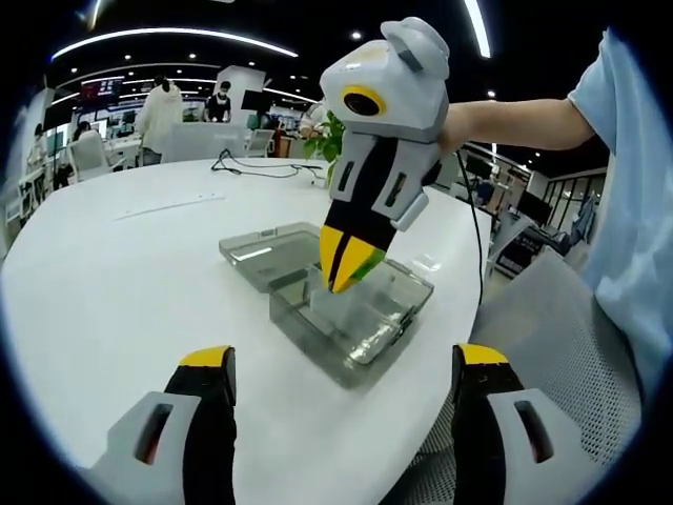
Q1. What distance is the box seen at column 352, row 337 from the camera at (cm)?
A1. 17.3

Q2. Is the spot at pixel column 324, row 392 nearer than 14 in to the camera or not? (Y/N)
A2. Y.

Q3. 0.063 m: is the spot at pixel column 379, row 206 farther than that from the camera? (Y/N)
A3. Y.

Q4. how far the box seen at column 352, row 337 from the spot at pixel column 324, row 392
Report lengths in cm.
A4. 5.5

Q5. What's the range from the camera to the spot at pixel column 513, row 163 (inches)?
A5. 148.8

